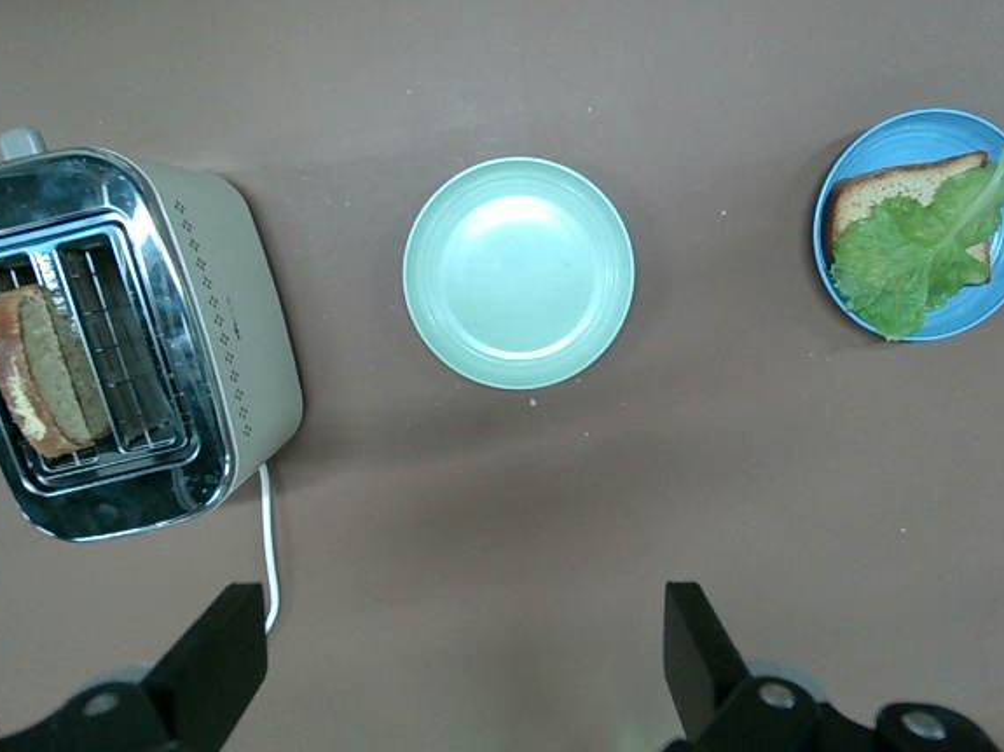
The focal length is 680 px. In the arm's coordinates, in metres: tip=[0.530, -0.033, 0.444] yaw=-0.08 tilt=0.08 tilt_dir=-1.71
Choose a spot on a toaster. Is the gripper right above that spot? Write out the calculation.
Toaster: at (233, 334)
Going straight down, the gripper lands at: (501, 325)
Offset right in the image ≈ -0.188 m
Offset up in the image ≈ 0.016 m
Image right, in the arm's axes = (cos(yaw), sin(yaw)) = (cos(-0.08), sin(-0.08)) = (0.997, -0.080)
Image up, in the arm's axes = (-sin(yaw), cos(yaw)) = (0.080, 0.997)
Move = offset right × image right + offset up × image up = -0.188 × (0.997, -0.080) + 0.016 × (0.080, 0.997) = (-0.186, 0.031) m
Target = tip + move = (0.530, -0.033) + (-0.186, 0.031) = (0.344, -0.002) m
Distance to move = √((-0.186)² + 0.031²) = 0.189 m
Lined up (within 0.02 m)? 0.189 ≥ 0.02, so no
